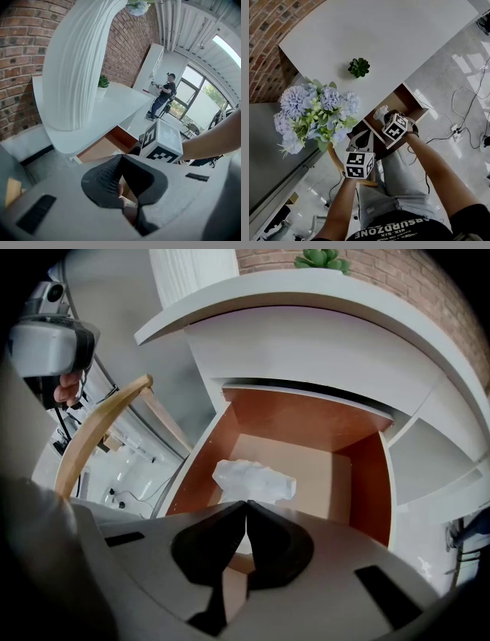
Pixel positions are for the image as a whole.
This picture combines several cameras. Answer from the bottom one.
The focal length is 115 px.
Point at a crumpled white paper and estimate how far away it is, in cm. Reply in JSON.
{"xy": [254, 479], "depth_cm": 11.4}
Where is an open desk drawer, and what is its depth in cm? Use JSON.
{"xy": [347, 443], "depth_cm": 18.7}
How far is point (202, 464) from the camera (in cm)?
17.2
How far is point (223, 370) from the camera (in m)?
0.136
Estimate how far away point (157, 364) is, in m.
0.371
